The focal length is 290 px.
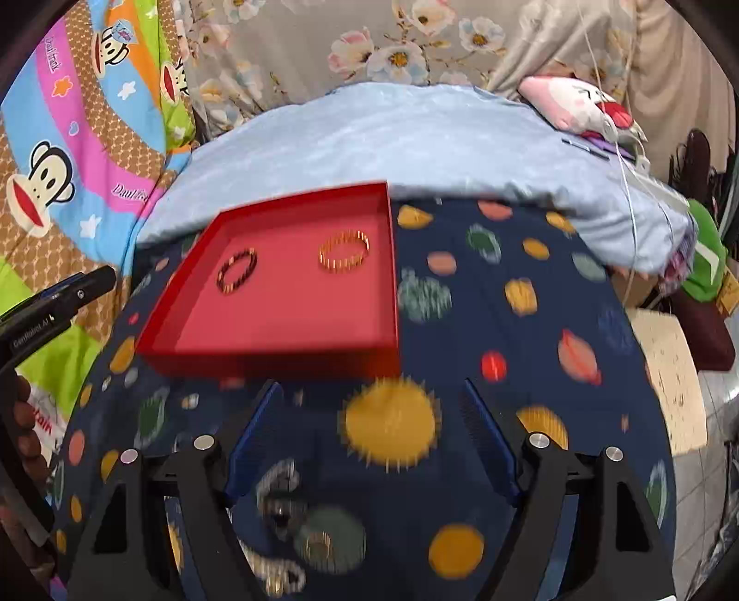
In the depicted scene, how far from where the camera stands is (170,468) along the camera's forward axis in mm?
58

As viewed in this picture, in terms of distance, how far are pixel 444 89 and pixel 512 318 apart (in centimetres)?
99.2

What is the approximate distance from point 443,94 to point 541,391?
102.1cm

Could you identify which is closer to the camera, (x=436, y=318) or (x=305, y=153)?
(x=436, y=318)

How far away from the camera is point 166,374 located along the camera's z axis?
22.6 centimetres

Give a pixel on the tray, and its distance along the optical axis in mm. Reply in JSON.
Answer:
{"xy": [277, 356], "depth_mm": 186}

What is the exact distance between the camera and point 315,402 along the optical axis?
0.203m

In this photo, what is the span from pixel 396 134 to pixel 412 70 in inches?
22.79

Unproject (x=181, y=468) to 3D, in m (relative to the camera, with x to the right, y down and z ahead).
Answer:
(-0.050, 0.042, 0.055)

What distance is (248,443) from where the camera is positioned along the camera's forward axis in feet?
0.241

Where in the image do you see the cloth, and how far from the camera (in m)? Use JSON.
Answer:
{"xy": [531, 324], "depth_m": 0.226}

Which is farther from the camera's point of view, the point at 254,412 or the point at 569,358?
the point at 569,358

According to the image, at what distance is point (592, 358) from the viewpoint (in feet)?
0.633

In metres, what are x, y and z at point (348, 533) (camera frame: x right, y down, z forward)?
(-0.015, 0.141, 0.142)

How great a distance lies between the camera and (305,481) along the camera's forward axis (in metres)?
0.167

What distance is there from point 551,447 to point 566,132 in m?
0.907

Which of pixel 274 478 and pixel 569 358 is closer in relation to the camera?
pixel 274 478

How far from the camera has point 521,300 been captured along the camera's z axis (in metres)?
0.245

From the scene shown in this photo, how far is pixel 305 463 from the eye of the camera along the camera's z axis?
17.6 cm
